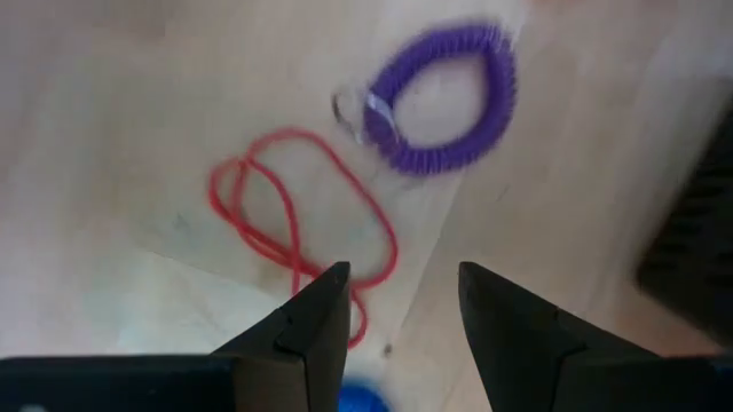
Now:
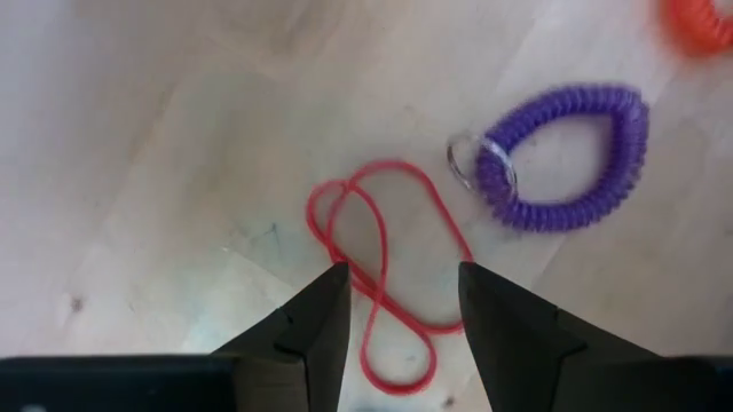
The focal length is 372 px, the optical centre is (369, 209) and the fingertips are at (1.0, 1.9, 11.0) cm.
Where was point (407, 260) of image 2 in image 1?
[318, 225]
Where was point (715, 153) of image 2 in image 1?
[580, 74]
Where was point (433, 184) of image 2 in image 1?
[328, 146]
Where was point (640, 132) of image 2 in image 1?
[509, 64]
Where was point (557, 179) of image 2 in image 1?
[444, 120]
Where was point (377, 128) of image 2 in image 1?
[263, 99]
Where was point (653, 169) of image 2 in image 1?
[527, 98]
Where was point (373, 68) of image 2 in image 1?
[247, 38]
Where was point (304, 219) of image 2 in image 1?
[208, 203]
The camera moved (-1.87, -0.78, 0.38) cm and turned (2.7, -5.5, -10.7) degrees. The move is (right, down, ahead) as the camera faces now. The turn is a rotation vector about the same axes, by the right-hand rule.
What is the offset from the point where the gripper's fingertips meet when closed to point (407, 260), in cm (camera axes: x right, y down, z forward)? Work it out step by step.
Same point in image 1: (318, 225)
Lens distortion: small
Corrected for the turn = (318, 225) rotated by (-2.7, 5.5, 10.7) degrees = (350, 236)
Shift in x = 350 - 407 = -57 px
Pixels from centre = 350 - 369 = -19 px
Depth = (focal length * move right - pixels from centre * move ahead) / shift = (372 * (-1.87) - (-19) * 0.38) / (-57) = (-695.64 - (-7.22)) / (-57) = -688.42 / (-57) = 12.1 cm
Right of the camera = (x - centre x) * depth / focal length = (407 - 369) * 12.1 / 372 = 1.2 cm
Down from the camera = (y - centre y) * depth / focal length = (260 - 209) * 12.1 / 372 = 1.7 cm
Offset = (right, down, depth) - fingertips = (1.2, 1.7, 12.1) - (1.0, 1.9, 11.0) = (0.2, -0.2, 1.1) cm
Between the fingers? maybe
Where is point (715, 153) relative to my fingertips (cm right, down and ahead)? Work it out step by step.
Same point in image 1: (580, 74)
Lens distortion: small
Corrected for the turn = (580, 74) rotated by (-2.7, 5.5, 10.7) degrees = (648, 132)
Shift in x = 648 - 715 = -67 px
Pixels from centre = 648 - 369 = 279 px
Depth = (focal length * move right - pixels from centre * move ahead) / shift = (372 * (-1.87) - 279 * 0.38) / (-67) = (-695.64 - 106.02) / (-67) = -801.66 / (-67) = 12.0 cm
Right of the camera = (x - centre x) * depth / focal length = (715 - 369) * 12.0 / 372 = 11.2 cm
Down from the camera = (y - centre y) * depth / focal length = (153 - 209) * 12.0 / 372 = -1.8 cm
Offset = (right, down, depth) - fingertips = (11.2, -1.8, 12.0) - (1.0, 1.9, 11.0) = (10.2, -3.7, 1.0) cm
Between the fingers? no
